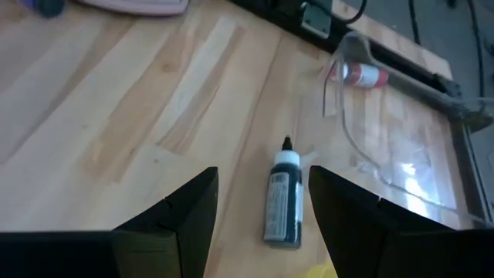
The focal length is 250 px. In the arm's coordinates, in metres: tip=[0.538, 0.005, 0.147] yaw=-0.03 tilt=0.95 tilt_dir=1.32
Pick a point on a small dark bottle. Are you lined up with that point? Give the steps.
Small dark bottle: at (281, 200)
Going straight down, the gripper lands at: (209, 240)
Gap right in the picture ~ 0.062 m
Gap up in the picture ~ 0.035 m
Picture right, in the arm's axes = (cos(yaw), sin(yaw)) = (cos(-0.03), sin(-0.03)) = (1.000, -0.030)
Picture up, in the arm's axes = (-sin(yaw), cos(yaw)) = (0.030, 1.000)
Move = gap right * picture right + gap up * picture up = 0.062 * (1.000, -0.030) + 0.035 * (0.030, 1.000) = (0.063, 0.033) m
Target = tip + move = (0.538, 0.005) + (0.063, 0.033) = (0.601, 0.038) m
Distance to move = sqrt(0.063**2 + 0.033**2) = 0.071 m
Lined up (within 0.02 m)? 0.071 >= 0.02, so no
